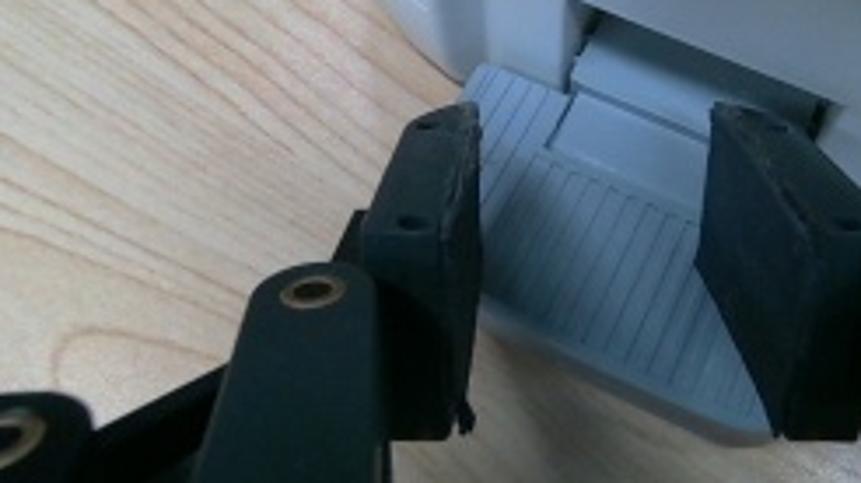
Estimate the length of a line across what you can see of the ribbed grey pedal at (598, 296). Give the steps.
Actual size: about 2.4 cm
Endpoints: (568, 354), (655, 191)
Size in pixels = sqrt((655 - 568)^2 + (354 - 191)^2) = 185 px
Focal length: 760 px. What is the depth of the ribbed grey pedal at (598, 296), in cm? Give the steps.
Distance from the camera = focal length * actual size / size in pixels = 760 * 2.4 / 185 = 9.9 cm
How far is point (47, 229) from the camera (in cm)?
12.3
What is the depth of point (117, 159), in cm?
13.1
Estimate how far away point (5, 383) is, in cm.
11.0
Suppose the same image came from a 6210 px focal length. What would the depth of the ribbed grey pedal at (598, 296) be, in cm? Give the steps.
Distance from the camera = focal length * actual size / size in pixels = 6210 * 2.4 / 185 = 80.6 cm
